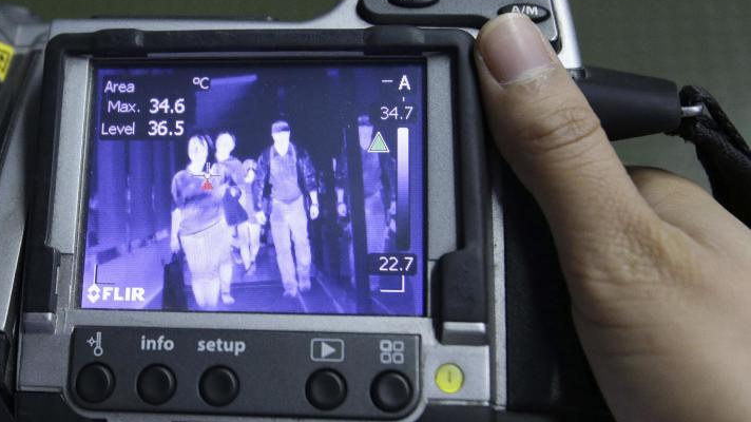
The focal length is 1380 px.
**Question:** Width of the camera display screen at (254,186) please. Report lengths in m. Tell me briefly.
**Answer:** The width of the camera display screen at (254,186) is 0.071m.

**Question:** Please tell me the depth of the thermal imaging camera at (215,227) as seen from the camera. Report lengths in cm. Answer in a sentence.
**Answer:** The camera sees the thermal imaging camera at (215,227) at a depth of 29.1cm.

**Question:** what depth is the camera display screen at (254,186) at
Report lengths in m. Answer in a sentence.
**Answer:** The camera sees the camera display screen at (254,186) at a depth of 0.292m.

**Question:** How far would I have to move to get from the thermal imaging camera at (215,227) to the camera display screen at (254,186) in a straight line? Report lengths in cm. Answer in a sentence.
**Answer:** Measured in 3D, the distance from the thermal imaging camera at (215,227) to the camera display screen at (254,186) is 1.2cm.

